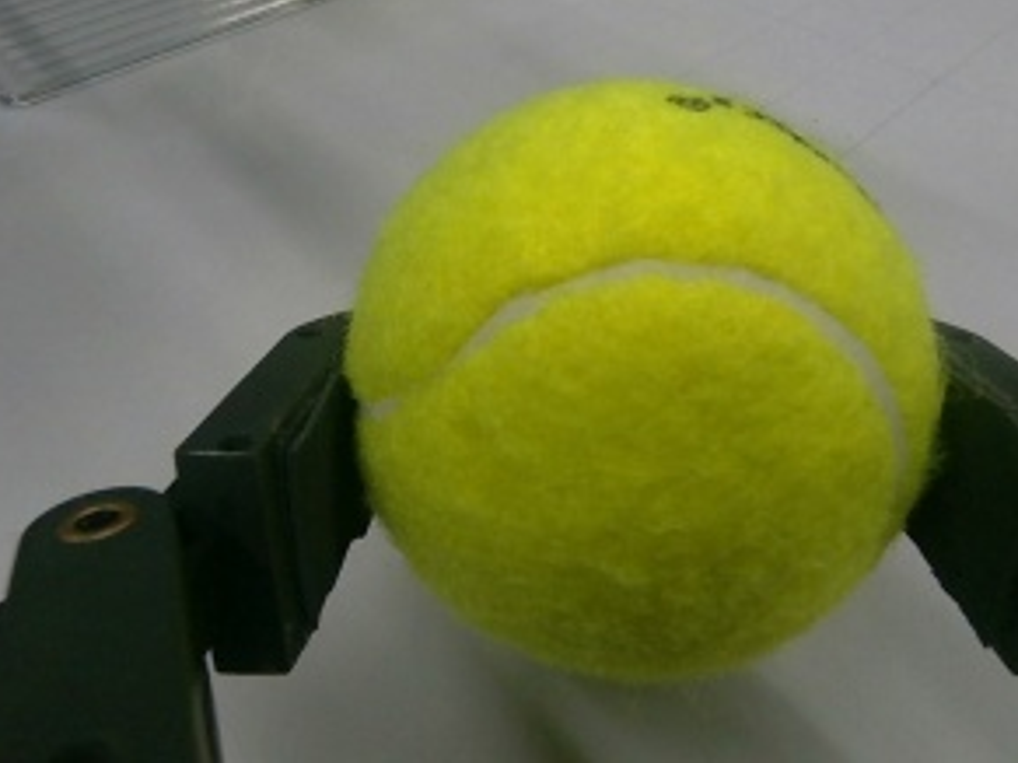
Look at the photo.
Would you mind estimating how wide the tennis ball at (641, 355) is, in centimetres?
~4.7cm.
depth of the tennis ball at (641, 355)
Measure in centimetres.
~4.9cm.
